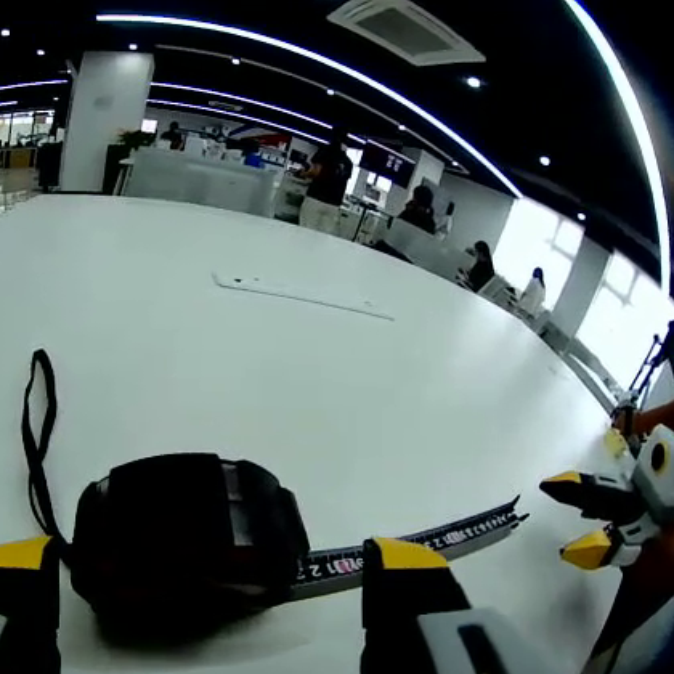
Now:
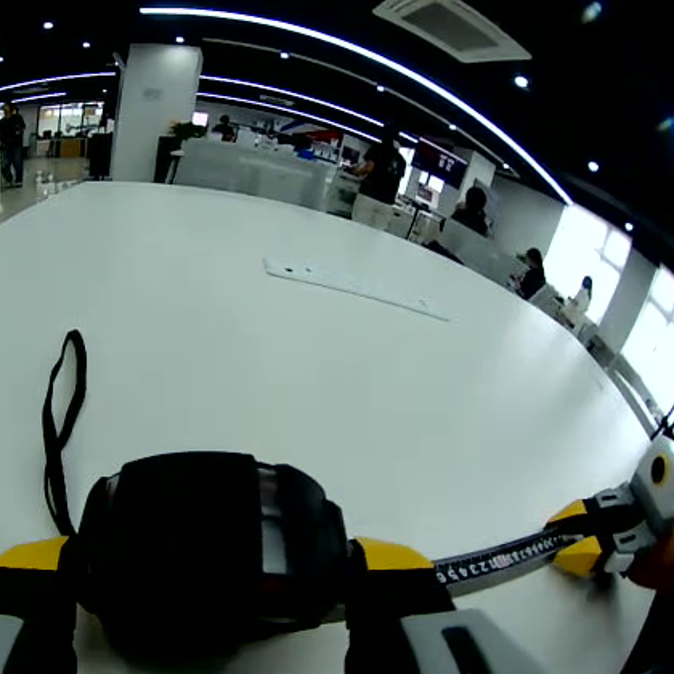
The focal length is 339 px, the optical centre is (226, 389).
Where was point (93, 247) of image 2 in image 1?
[50, 264]
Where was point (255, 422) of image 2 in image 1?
[215, 426]
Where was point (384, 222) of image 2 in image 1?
[331, 223]
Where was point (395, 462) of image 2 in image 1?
[346, 454]
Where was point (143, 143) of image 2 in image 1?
[93, 152]
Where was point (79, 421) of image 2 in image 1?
[53, 434]
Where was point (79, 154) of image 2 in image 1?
[28, 164]
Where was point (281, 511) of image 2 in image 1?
[242, 496]
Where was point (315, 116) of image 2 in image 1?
[264, 120]
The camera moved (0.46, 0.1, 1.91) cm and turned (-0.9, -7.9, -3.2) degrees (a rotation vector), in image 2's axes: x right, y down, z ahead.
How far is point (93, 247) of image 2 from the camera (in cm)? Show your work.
Match in image 1: (50, 264)
Lens distortion: too large to triangulate
Estimated depth ~ 38.5 cm
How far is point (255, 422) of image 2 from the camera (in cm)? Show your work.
Match in image 1: (215, 426)
Lens distortion: small
Corrected for the turn = (215, 426) rotated by (0.9, 7.9, 3.2) degrees = (260, 421)
Parallax in x = 260 - 255 = 5 px, too small to triangulate
Estimated depth ~ 21.1 cm
